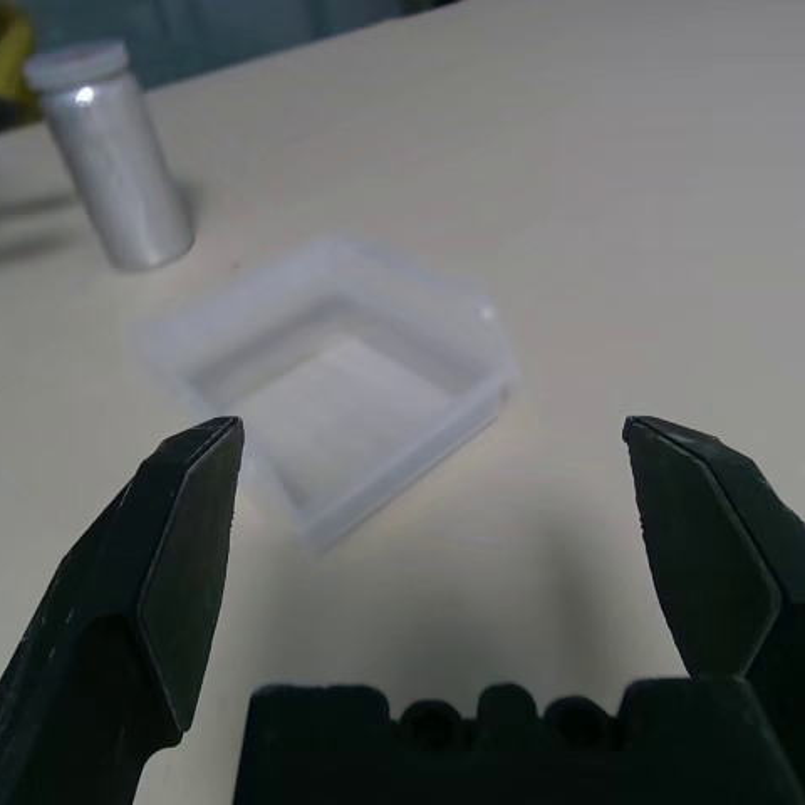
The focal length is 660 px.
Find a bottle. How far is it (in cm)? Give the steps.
Position in the image: (86, 88)
Edge pixels: (70, 170), (157, 138)
Size in pixels = sqrt((157 - 70)**2 + (170 - 138)**2) = 93 px
True size ~ 4.9 cm
Distance from the camera = focal length * true size / size in pixels = 660 * 4.9 / 93 = 34.8 cm
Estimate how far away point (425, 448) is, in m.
0.220
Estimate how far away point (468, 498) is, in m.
0.212
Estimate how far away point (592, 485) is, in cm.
20.8
